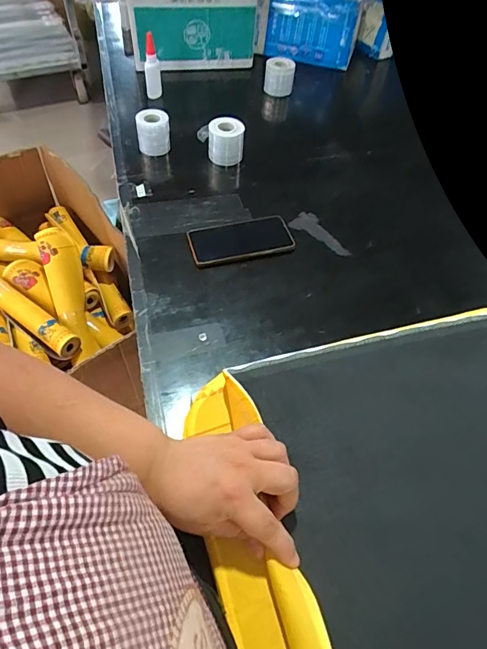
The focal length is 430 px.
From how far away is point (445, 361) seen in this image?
0.514 meters

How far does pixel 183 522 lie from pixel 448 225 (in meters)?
0.647

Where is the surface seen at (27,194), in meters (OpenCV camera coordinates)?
(-0.641, -0.386, 1.252)

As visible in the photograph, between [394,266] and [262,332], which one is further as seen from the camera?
[394,266]

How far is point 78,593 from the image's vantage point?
0.583 feet

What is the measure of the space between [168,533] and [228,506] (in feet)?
0.393

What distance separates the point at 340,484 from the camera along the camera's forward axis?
0.430m

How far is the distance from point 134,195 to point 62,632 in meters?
0.689

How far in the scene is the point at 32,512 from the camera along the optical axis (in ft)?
0.588

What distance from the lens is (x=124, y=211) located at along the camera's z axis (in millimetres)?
724

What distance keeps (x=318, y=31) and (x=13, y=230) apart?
986mm

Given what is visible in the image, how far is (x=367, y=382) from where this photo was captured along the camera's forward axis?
1.603 feet

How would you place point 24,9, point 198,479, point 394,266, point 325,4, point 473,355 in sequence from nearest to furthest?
point 198,479
point 473,355
point 394,266
point 325,4
point 24,9

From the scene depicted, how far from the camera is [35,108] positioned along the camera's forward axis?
2231 millimetres

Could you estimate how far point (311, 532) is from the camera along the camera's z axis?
0.405 m

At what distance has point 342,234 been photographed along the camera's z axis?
73.4 centimetres

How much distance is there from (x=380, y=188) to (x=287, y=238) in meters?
0.247

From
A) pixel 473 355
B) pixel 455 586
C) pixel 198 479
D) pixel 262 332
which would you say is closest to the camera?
pixel 198 479

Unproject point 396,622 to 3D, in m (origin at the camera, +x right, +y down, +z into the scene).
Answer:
(0.129, 0.250, 0.386)

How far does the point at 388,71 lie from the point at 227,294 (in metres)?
0.900

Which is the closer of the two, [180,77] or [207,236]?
[207,236]

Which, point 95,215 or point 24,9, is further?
point 24,9

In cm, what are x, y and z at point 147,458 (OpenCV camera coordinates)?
(-8.1, 11.1, 36.9)
